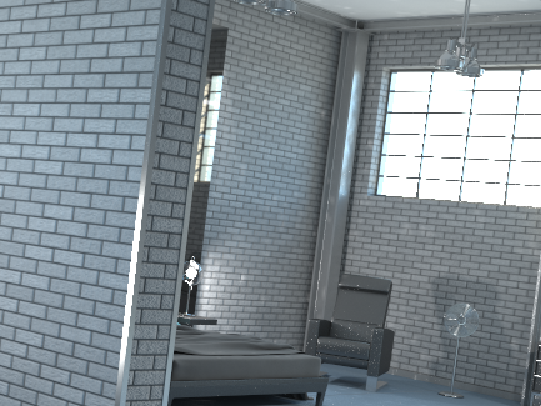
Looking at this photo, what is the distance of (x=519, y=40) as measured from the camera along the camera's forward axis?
12.1 meters

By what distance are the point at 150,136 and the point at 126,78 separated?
1.13 ft

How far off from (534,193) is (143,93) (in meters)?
7.75

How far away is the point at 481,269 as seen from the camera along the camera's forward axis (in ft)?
39.8

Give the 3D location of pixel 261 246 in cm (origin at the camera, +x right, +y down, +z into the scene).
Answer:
(-10, 50, 1258)

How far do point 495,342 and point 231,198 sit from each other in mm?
3188

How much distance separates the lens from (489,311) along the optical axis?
39.4 feet

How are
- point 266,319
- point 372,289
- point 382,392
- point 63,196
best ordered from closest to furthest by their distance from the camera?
point 63,196 → point 382,392 → point 372,289 → point 266,319

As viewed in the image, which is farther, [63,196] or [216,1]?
[216,1]

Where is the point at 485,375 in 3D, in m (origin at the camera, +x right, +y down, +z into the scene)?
(2.27, 1.84, 11.97)

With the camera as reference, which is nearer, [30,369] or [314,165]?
[30,369]

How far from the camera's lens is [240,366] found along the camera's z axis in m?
8.71

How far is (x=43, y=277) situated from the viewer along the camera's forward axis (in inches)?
214

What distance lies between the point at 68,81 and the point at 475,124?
25.8 feet

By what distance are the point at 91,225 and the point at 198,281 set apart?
596 cm

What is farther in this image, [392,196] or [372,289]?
[392,196]

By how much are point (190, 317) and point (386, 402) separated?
2087 millimetres

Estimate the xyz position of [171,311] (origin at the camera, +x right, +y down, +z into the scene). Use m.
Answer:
(-0.47, 0.51, 5.20)

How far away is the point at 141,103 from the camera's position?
5082 mm

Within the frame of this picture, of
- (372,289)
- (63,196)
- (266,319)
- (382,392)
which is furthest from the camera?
(266,319)

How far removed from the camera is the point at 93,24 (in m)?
5.36

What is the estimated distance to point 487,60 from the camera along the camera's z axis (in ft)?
40.5

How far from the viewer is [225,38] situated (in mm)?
11670
